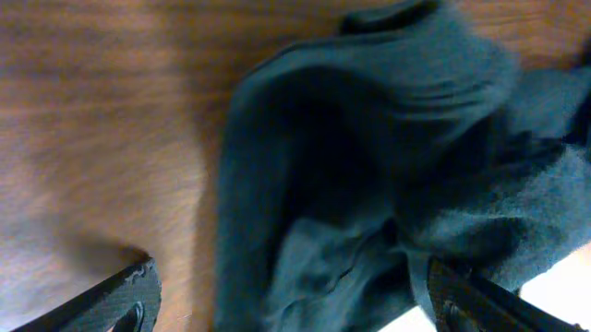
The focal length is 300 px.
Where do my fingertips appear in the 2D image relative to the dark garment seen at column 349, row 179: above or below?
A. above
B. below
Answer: B
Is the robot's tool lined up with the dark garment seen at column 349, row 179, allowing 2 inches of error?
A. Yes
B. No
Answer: A
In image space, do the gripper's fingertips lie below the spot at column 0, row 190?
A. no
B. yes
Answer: B
